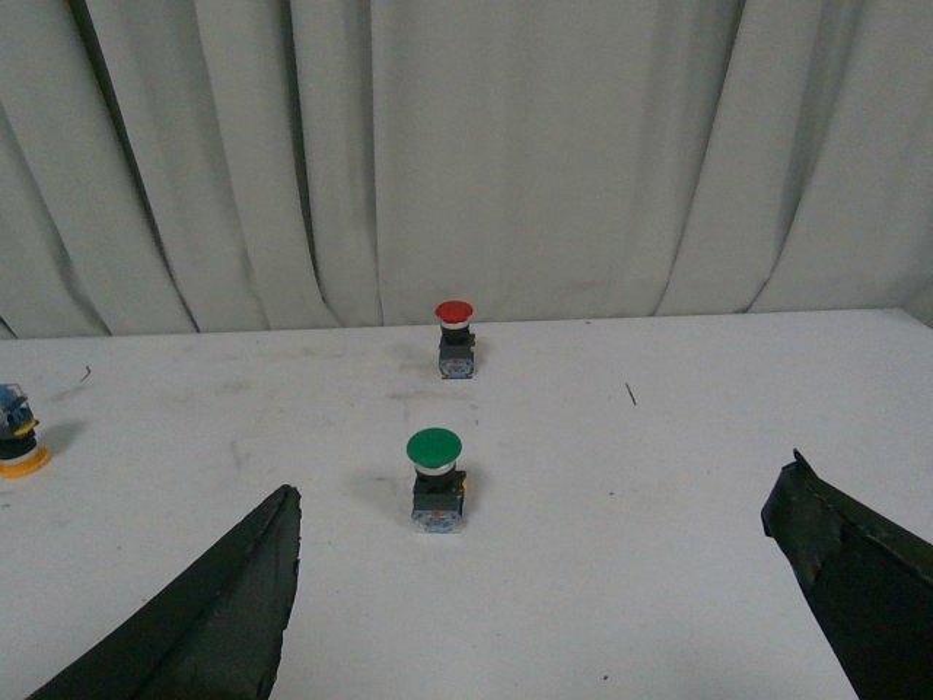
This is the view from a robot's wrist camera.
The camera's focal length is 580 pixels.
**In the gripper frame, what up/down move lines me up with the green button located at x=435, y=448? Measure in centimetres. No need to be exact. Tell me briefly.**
It's 19 cm down in the gripper's frame.

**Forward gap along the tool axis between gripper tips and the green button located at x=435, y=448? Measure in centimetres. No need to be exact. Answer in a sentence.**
The approach-axis offset between the TCP and the green button located at x=435, y=448 is 24 cm.

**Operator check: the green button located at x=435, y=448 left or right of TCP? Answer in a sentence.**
To center on the green button located at x=435, y=448, the arm must translate left.

